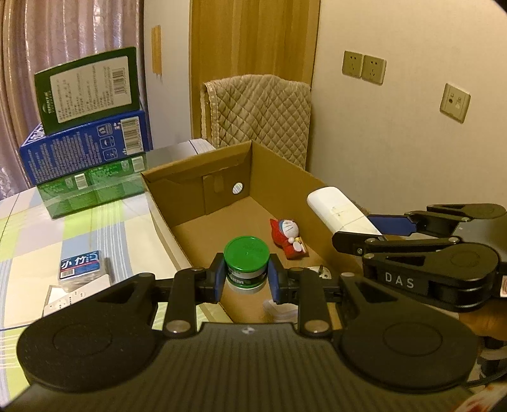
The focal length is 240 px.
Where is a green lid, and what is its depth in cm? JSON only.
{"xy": [245, 254], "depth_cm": 14.6}
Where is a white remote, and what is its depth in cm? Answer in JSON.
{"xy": [103, 282], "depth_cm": 27.6}
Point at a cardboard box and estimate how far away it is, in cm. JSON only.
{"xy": [198, 213], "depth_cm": 43.5}
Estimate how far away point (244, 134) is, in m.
0.725
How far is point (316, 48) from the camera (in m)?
0.756
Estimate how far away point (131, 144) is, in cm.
41.6
